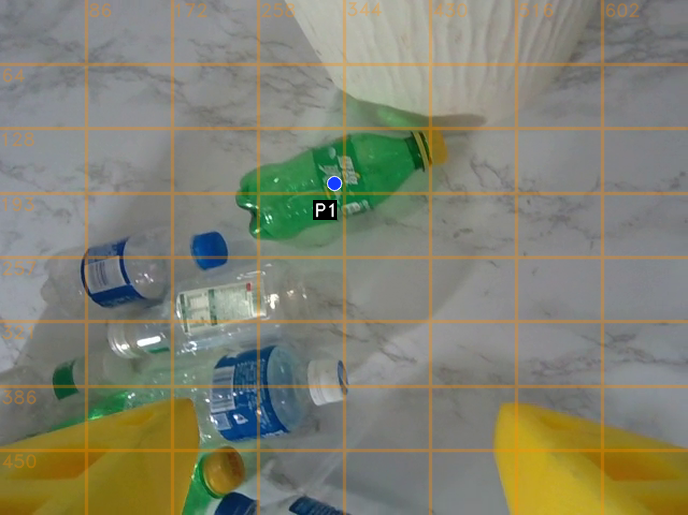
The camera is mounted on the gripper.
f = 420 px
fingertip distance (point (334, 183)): 232 mm
